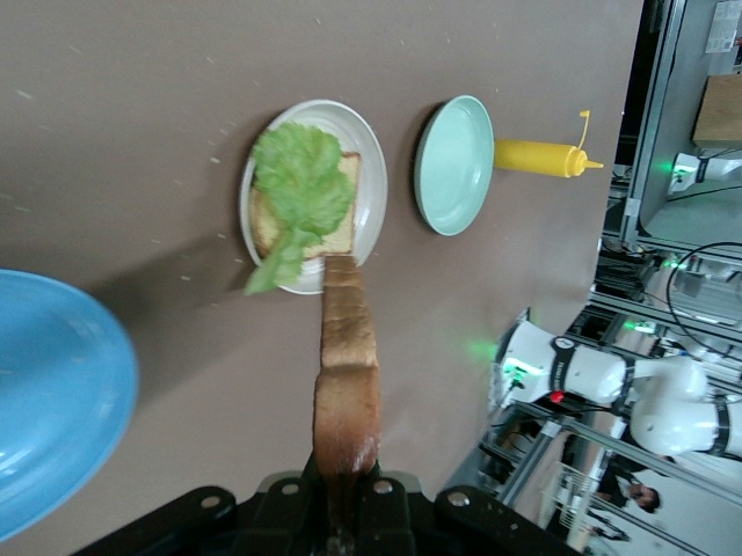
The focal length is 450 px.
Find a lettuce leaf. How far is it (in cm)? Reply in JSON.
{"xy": [310, 196], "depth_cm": 43.9}
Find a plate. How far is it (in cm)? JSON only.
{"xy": [331, 116], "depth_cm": 47.1}
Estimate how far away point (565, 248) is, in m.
1.282
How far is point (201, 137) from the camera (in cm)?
38.3
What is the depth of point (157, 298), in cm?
38.8
